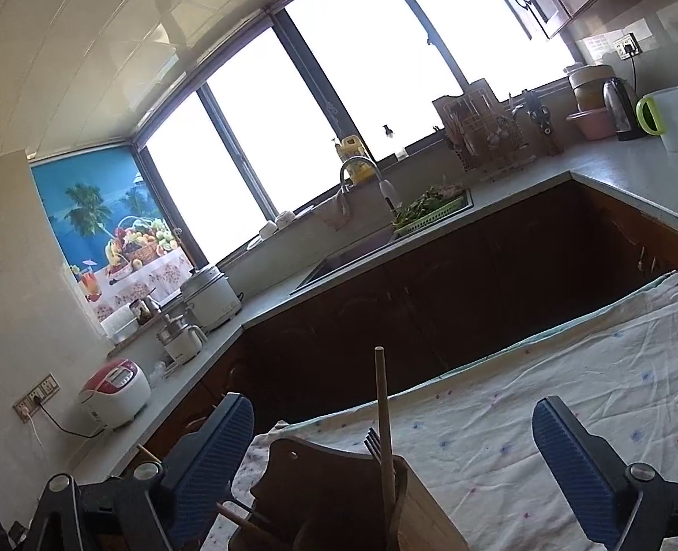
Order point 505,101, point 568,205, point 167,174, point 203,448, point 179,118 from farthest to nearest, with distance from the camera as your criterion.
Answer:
1. point 167,174
2. point 179,118
3. point 505,101
4. point 568,205
5. point 203,448

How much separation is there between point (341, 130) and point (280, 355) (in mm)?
1194

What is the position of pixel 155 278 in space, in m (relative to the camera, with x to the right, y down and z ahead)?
(-1.142, 0.003, 1.996)

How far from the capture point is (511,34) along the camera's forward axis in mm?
1338

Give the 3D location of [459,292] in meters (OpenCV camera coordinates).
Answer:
(0.417, 0.056, 1.184)

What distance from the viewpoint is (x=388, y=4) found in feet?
4.88

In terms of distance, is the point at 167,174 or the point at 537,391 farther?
the point at 167,174

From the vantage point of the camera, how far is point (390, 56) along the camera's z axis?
1602 mm

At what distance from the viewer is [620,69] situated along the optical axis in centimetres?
93.8

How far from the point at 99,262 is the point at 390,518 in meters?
2.07

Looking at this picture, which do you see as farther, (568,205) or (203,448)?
(568,205)

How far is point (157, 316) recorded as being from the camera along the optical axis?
1751 millimetres

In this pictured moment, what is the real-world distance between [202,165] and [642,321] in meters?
2.38

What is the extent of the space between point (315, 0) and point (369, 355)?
1.92 metres

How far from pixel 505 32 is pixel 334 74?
36.70 inches

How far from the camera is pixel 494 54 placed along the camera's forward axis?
141.7 centimetres

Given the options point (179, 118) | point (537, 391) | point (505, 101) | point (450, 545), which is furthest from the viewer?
point (179, 118)

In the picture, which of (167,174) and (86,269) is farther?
(167,174)

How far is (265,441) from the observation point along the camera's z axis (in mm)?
590

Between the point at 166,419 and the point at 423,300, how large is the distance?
1.00m

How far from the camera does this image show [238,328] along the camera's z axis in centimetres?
150.9

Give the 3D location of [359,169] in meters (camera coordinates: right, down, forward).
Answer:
(0.090, -0.505, 1.652)

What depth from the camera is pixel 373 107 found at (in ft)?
5.67
